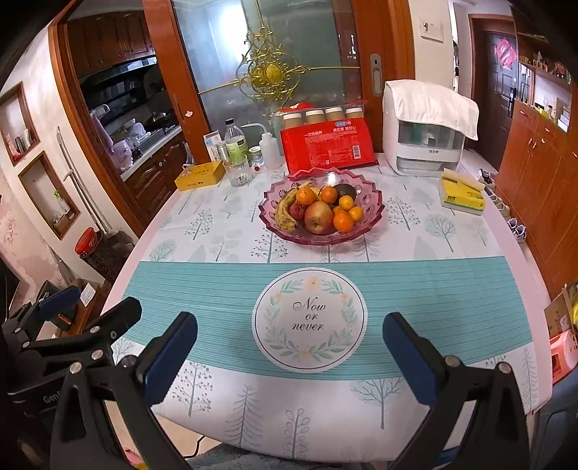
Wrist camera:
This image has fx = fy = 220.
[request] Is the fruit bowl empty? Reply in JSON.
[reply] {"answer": "no"}
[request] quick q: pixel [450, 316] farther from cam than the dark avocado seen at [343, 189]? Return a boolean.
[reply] false
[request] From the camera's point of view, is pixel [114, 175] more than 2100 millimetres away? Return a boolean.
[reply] false
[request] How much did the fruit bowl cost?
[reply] Can't tell from the photo.
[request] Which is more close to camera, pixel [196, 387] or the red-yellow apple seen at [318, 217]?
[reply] pixel [196, 387]
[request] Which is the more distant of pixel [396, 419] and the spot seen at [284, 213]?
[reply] the spot seen at [284, 213]
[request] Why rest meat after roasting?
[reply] Resting helps the meat keep its juices when it is sliced.
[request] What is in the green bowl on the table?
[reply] The bowl is pink, and holds fruit.
